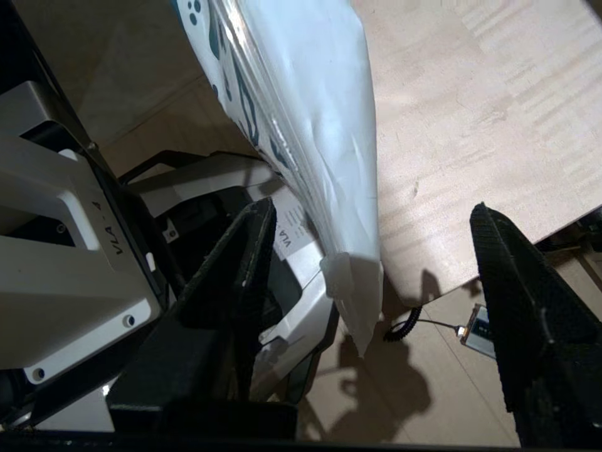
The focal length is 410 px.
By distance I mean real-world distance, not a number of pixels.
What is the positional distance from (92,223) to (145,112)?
38.70 inches

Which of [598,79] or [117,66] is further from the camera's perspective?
[117,66]

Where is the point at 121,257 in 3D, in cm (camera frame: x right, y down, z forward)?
(-17.0, 3.0, 40.6)

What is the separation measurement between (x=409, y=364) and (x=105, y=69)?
4.168 feet

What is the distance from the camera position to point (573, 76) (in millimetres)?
256

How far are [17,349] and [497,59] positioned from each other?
435 mm

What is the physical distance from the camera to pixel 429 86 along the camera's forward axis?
0.28 meters

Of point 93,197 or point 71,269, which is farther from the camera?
point 93,197

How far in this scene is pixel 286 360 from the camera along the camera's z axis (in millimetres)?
811

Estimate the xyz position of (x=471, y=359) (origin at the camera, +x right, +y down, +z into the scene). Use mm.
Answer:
(444, 346, 1007)

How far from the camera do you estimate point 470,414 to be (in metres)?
0.99

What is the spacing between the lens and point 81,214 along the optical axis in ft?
1.28

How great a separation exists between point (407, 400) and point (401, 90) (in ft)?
3.11

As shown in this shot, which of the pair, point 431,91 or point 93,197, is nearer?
point 431,91

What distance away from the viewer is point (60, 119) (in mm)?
454

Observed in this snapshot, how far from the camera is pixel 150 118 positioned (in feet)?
4.16

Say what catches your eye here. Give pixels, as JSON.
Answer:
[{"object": "coiled cable", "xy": [405, 326]}]

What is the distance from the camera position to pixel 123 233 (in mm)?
446
